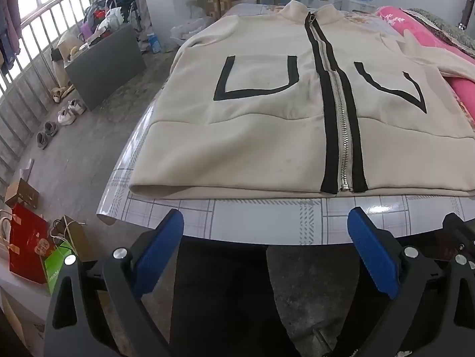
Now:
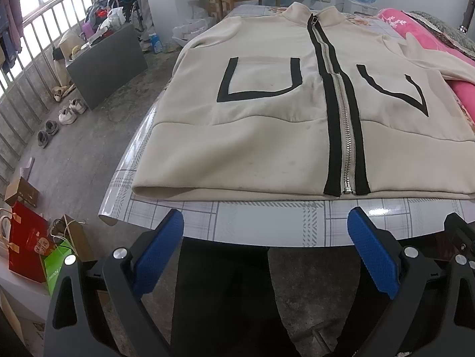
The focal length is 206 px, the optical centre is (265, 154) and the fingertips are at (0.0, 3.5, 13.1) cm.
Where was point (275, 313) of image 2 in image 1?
[274, 312]
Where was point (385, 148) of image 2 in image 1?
[383, 145]
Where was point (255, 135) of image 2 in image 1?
[252, 132]
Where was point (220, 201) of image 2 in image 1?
[217, 199]
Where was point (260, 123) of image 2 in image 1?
[256, 121]
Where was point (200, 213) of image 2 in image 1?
[197, 211]
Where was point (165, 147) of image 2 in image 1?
[161, 146]
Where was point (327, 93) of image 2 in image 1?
[324, 90]
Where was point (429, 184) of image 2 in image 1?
[427, 181]
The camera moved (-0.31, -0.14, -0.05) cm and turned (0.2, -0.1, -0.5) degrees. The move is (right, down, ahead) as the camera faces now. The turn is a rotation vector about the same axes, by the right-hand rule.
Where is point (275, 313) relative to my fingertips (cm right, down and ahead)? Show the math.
Match in image 1: (274, 312)
Lens distortion: too large to triangulate
Depth by eye ~ 20.6 cm
Right of the camera ~ 1.2 cm
Down from the camera ~ 20.3 cm
From the fingertips = (right, down, depth) - fingertips = (1.2, 20.3, 20.6) - (0.0, 3.5, 13.1) = (1.2, 16.8, 7.5) cm
Between the fingers? no
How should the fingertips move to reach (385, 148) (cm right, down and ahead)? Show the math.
Match in image 1: (383, 145)
Lens distortion: too large to triangulate
Depth by eye ~ 19.7 cm
Right of the camera ~ 13.1 cm
Down from the camera ~ -0.7 cm
From the fingertips = (right, down, depth) - fingertips = (13.1, -0.7, 19.7) - (0.0, 3.5, 13.1) = (13.1, -4.2, 6.6) cm
Between the fingers? no
